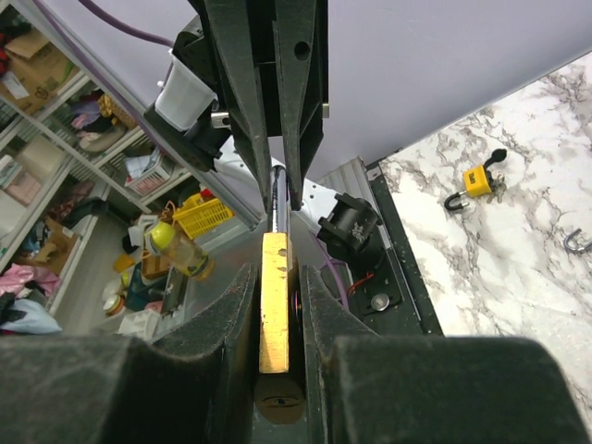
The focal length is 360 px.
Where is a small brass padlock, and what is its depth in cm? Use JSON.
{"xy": [479, 184], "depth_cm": 57.9}
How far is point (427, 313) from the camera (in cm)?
53.0
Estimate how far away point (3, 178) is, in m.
1.881
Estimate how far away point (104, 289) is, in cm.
240.9
